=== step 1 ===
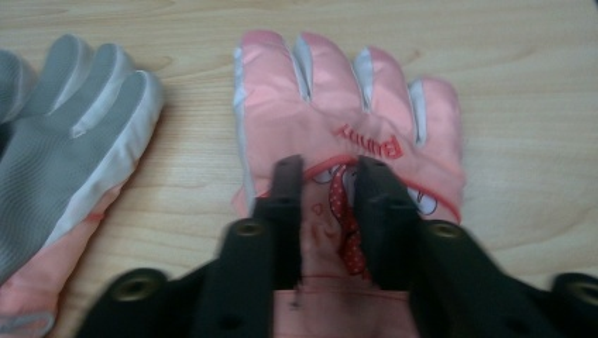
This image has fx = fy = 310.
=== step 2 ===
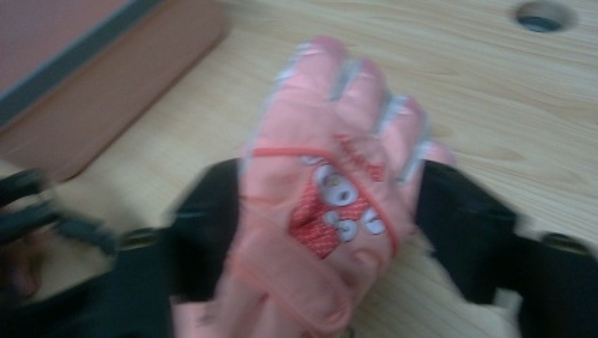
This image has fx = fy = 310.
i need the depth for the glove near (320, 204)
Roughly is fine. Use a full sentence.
Along the camera's viewing axis, the glove near (320, 204) is 14 cm out.
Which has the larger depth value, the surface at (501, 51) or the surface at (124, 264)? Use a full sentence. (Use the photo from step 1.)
Between the surface at (501, 51) and the surface at (124, 264), the object deeper in the scene is the surface at (501, 51).
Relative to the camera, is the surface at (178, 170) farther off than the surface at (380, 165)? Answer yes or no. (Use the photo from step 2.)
yes
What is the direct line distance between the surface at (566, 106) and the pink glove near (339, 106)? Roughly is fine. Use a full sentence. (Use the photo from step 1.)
The surface at (566, 106) and the pink glove near (339, 106) are 13 cm apart.
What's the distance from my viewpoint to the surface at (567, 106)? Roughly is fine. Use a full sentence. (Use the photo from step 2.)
The surface at (567, 106) sits 23 cm from the camera.
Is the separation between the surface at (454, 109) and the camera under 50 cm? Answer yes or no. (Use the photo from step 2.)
yes
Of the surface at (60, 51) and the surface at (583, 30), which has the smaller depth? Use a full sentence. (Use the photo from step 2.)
For the surface at (60, 51) versus the surface at (583, 30), closer to the camera is the surface at (60, 51).
